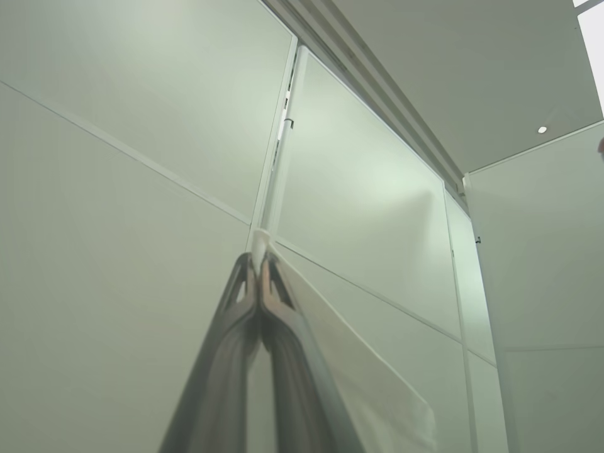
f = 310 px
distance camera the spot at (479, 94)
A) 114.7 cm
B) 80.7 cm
A) 114.7 cm
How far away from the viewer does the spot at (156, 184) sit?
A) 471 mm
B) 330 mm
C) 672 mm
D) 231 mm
B) 330 mm
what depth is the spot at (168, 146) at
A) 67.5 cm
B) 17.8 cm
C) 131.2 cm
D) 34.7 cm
D) 34.7 cm
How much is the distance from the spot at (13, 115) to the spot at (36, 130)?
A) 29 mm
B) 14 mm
A) 29 mm
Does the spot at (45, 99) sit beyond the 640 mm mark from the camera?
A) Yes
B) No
B) No
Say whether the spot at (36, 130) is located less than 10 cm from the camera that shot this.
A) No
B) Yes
A) No
